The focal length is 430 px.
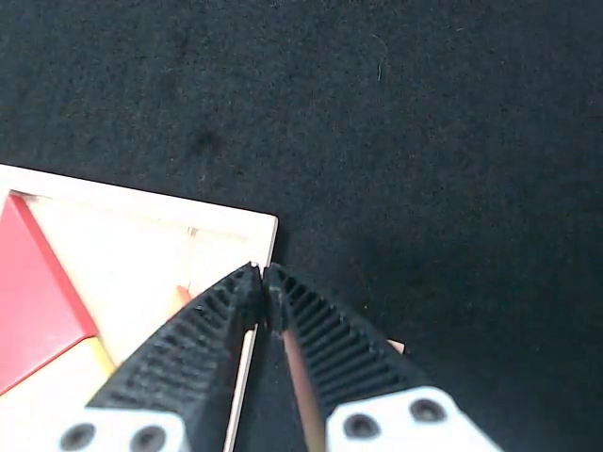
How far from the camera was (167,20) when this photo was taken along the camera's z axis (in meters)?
0.191

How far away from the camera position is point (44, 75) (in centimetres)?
19.1

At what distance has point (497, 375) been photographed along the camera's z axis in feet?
0.520

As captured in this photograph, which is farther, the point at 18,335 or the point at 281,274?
the point at 18,335

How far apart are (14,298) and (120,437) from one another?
0.123m

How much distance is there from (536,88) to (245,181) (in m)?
0.125

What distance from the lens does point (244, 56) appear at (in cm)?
18.6

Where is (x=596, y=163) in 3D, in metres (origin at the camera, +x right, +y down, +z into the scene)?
(0.119, -0.022, 0.169)

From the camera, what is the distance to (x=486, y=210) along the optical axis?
16.9cm

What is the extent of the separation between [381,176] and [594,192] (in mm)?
83

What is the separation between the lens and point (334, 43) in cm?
18.4

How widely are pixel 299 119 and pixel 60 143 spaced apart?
0.103 metres

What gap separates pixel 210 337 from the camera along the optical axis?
0.100 m

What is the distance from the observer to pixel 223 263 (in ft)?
0.557

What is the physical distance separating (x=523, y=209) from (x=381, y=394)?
116mm

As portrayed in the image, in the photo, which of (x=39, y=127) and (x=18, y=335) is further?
(x=39, y=127)

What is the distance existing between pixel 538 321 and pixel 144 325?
15.0 centimetres

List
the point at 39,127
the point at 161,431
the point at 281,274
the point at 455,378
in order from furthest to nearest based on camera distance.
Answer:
the point at 39,127
the point at 455,378
the point at 281,274
the point at 161,431

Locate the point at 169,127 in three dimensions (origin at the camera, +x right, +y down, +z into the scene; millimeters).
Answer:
(-54, -39, 183)

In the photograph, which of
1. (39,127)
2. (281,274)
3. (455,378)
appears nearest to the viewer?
(281,274)

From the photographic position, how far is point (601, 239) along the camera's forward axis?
164 millimetres

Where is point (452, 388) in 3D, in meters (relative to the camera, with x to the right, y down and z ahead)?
(0.058, 0.062, 0.159)
